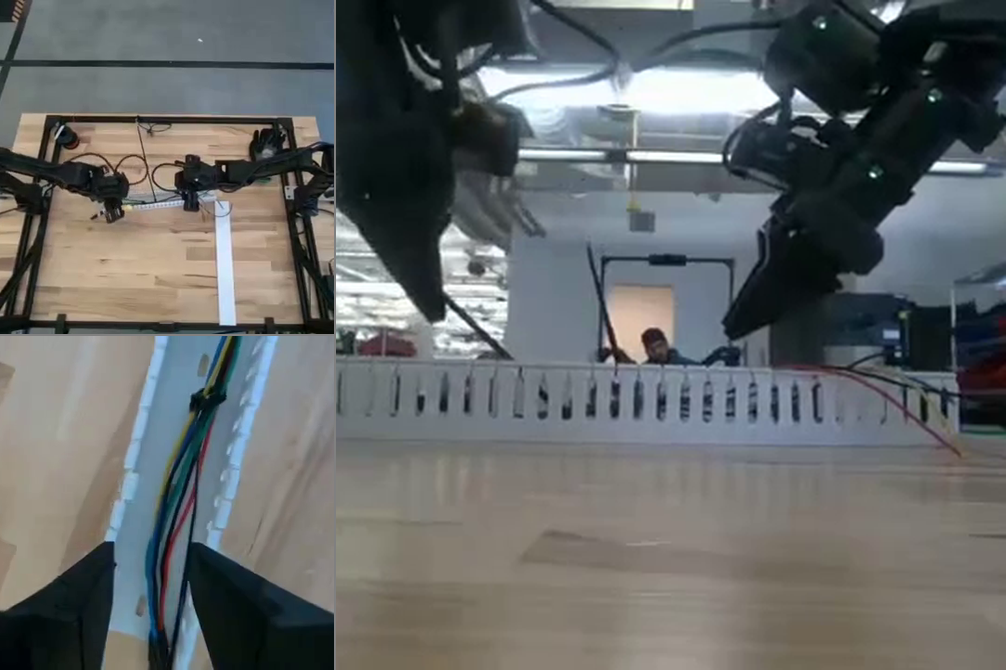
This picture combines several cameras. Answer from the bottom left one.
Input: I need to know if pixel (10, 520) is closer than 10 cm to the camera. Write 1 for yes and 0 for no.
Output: 0
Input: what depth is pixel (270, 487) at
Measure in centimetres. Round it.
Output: I'd estimate 21 cm.
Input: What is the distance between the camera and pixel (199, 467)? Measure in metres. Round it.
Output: Maybe 0.20 m.
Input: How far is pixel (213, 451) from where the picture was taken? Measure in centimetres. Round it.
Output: That's 20 cm.
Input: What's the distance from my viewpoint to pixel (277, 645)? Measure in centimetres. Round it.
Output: It's 6 cm away.
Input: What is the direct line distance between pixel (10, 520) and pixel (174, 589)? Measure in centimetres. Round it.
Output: About 12 cm apart.
